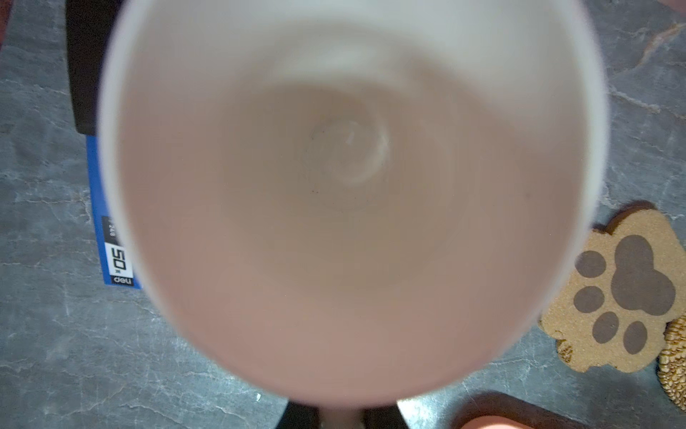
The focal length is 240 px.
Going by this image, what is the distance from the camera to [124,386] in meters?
0.183

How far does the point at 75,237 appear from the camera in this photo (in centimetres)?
17.3

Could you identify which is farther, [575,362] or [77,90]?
[575,362]

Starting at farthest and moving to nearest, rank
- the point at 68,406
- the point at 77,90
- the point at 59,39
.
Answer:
1. the point at 68,406
2. the point at 59,39
3. the point at 77,90

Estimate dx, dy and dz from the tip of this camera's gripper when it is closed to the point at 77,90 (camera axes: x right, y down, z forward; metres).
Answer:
(-0.124, -0.105, 0.021)

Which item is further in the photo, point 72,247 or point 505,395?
point 505,395

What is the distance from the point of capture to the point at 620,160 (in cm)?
18.4

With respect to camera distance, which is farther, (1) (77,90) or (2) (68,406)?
(2) (68,406)

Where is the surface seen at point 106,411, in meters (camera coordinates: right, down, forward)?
(-0.179, 0.142, 0.184)

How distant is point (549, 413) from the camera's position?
0.655 feet

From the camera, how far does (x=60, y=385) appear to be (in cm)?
18.1

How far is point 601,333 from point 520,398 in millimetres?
78

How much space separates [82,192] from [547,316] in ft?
1.155

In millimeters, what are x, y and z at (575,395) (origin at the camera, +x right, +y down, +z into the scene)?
(194, 141, 199)

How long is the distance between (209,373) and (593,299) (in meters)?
0.299

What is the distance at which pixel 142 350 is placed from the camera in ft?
0.596

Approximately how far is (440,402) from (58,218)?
31.4 centimetres

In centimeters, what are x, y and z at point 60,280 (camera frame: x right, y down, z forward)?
(-20.3, 4.6, 17.5)

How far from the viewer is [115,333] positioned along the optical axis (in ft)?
0.589

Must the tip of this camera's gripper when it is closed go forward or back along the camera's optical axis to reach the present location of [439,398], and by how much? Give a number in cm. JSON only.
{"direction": "forward", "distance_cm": 10.0}

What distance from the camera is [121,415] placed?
0.185 meters

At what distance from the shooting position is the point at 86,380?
0.596ft

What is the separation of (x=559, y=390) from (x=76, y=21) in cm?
38.1

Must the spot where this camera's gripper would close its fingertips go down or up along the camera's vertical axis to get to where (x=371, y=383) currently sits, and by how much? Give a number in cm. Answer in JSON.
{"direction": "up", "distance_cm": 1.8}

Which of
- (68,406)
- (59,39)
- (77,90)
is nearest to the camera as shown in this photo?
(77,90)

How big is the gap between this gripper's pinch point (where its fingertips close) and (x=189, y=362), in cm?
15.5

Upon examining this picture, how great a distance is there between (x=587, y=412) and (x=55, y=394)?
421mm
